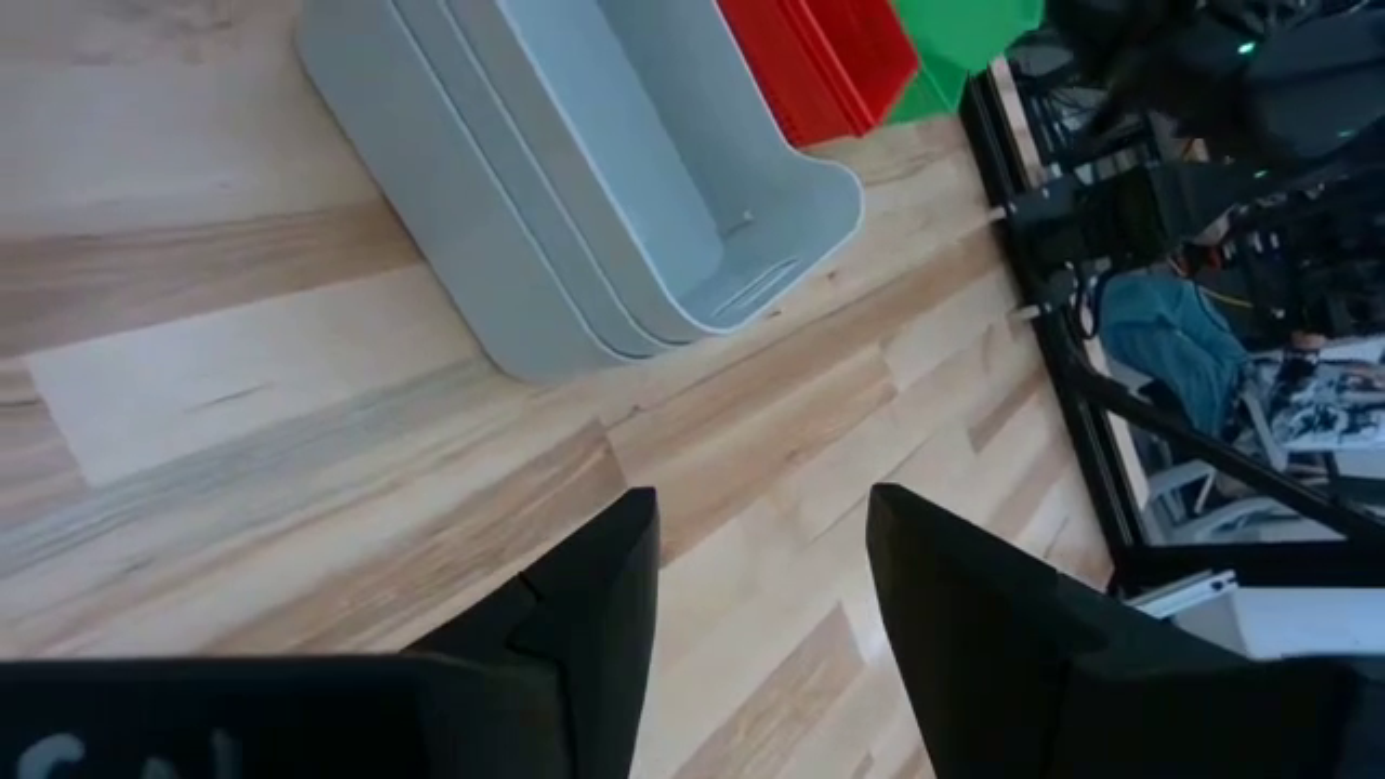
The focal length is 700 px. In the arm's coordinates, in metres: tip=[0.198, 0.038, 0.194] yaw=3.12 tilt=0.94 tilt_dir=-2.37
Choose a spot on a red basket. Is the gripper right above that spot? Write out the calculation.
Red basket: pixel (829, 53)
Where the gripper would land: (337, 555)
Error right in the image ≈ 0.217 m
Error up in the image ≈ 0.299 m
Image right, in the arm's axes = (cos(yaw), sin(yaw)) = (cos(3.12), sin(3.12)) = (-1.000, 0.022)
Image up, in the arm's axes = (-sin(yaw), cos(yaw)) = (-0.022, -1.000)
Move = error right * image right + error up * image up = 0.217 * (-1.000, 0.022) + 0.299 * (-0.022, -1.000) = (-0.224, -0.294) m
New position = tip + move = (0.198, 0.038) + (-0.224, -0.294) = (-0.026, -0.256) m
Distance to move = sqrt((-0.224)^2 + (-0.294)^2) = 0.370 m
Lined up (within 0.02 m)? 0.370 >= 0.02, so no
